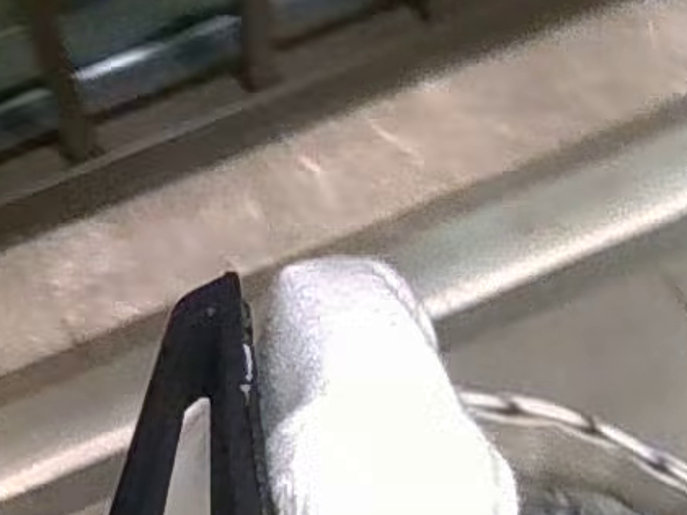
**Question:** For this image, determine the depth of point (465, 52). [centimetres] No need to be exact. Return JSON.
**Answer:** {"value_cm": 78}

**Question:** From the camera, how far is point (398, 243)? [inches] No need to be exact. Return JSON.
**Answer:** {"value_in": 30}

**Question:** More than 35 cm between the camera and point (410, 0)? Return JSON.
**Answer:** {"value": true}

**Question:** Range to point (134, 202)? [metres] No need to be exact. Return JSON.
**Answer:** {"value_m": 0.73}

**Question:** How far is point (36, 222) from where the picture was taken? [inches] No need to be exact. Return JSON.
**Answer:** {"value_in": 28}

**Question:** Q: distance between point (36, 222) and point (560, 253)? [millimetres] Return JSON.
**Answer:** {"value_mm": 459}

